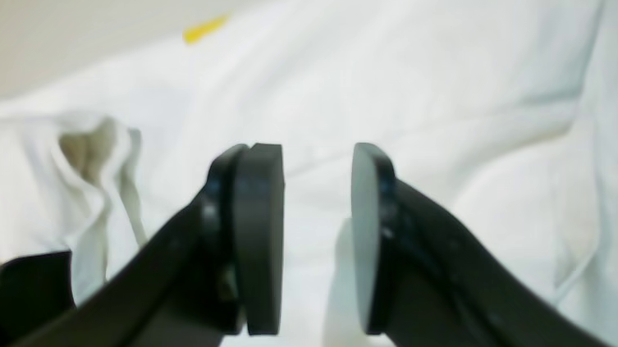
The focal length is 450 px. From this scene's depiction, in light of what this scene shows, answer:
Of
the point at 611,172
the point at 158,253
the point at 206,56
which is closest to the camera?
the point at 158,253

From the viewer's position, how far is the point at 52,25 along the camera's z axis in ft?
0.911

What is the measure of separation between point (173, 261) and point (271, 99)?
156 mm

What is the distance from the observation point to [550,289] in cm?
17.6

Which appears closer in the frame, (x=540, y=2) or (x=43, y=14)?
(x=540, y=2)

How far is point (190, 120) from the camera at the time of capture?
0.787 feet

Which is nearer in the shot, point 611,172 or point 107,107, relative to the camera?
point 611,172

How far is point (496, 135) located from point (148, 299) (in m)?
0.163

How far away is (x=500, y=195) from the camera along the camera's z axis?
18.7 centimetres

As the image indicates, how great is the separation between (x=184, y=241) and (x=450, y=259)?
0.048m

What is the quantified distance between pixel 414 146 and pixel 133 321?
0.518 feet

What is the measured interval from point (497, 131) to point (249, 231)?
0.141 m

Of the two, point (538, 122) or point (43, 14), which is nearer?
point (538, 122)

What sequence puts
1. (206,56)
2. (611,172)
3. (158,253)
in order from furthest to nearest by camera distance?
(206,56) → (611,172) → (158,253)

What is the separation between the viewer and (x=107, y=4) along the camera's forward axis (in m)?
0.265

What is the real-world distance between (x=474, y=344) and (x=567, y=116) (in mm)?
153

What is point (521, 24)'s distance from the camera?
0.618 ft

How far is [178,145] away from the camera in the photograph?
0.790ft

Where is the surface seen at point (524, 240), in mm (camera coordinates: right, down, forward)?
(91, 28, 182)

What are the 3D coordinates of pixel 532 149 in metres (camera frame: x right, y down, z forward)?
(0.094, -0.010, 0.183)

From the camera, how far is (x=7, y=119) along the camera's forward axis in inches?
10.85

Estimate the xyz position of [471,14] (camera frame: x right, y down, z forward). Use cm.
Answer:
(7.1, -6.9, 19.6)

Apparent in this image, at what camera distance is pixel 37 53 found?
0.280 meters
